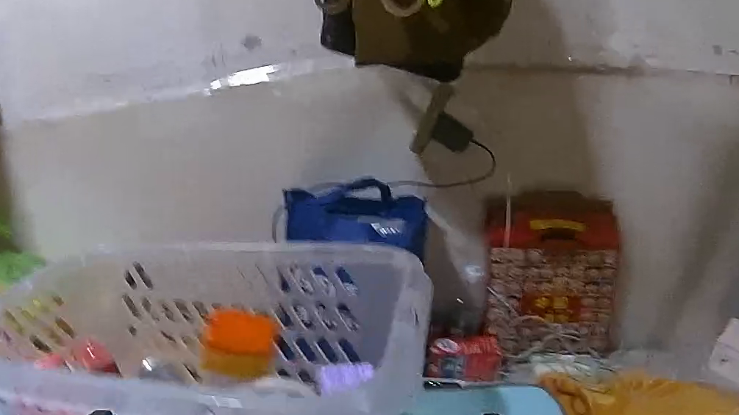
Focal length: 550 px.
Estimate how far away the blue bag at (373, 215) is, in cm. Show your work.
True size ~ 26.6 cm
Endpoints: (282, 202), (428, 224)
Apparent size = sqrt((428 - 282)**2 + (224 - 202)**2) = 148 px
Depth = focal length * true size / apparent size = 550 * 26.6 / 148 = 98.9 cm
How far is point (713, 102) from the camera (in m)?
0.78
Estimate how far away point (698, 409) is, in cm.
60.4
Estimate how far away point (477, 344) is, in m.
1.00
